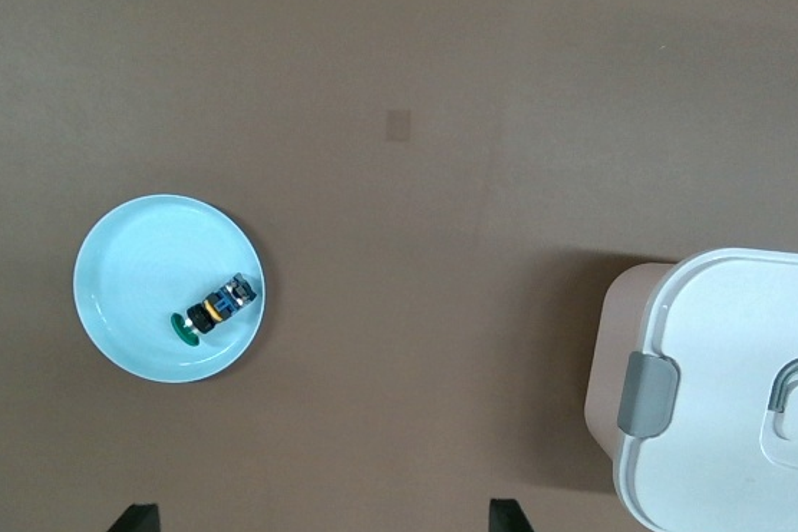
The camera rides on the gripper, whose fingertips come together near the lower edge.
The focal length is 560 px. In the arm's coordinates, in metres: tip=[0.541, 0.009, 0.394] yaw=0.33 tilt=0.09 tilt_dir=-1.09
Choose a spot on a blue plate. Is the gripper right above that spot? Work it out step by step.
Blue plate: at (160, 251)
Where the gripper would land: (348, 293)
Offset right in the picture ≈ -0.185 m
Offset up in the picture ≈ 0.045 m
Picture right, in the arm's axes = (cos(yaw), sin(yaw)) = (cos(0.33), sin(0.33)) = (0.946, 0.324)
Picture up, in the arm's axes = (-sin(yaw), cos(yaw)) = (-0.324, 0.946)
Move = offset right × picture right + offset up × picture up = -0.185 × (0.946, 0.324) + 0.045 × (-0.324, 0.946) = (-0.190, -0.017) m
New position = tip + move = (0.541, 0.009) + (-0.190, -0.017) = (0.351, -0.008) m
Length of the move = √((-0.190)² + (-0.017)²) = 0.191 m
Lined up (within 0.02 m)? 0.191 ≥ 0.02, so no
